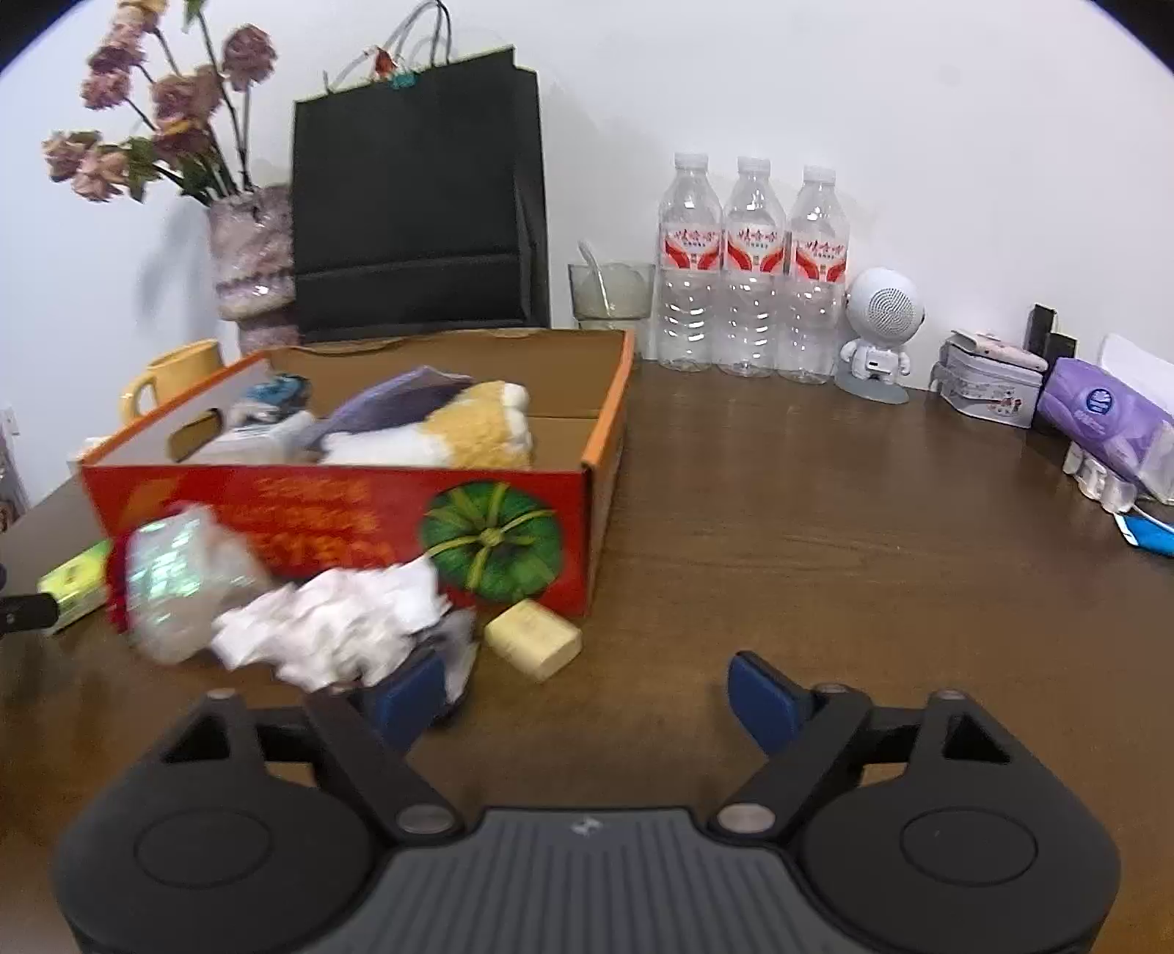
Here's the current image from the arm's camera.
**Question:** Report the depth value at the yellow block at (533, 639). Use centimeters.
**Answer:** Around 20.8 cm

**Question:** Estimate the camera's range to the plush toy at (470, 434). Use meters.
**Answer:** Around 0.272 m

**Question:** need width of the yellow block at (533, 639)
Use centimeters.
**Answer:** Around 3.5 cm

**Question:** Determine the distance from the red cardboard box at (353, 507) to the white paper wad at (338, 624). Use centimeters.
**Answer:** Around 5.1 cm

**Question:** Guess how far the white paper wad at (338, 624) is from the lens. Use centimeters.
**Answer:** Around 19.1 cm

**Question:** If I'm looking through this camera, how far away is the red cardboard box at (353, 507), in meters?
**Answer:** Around 0.214 m

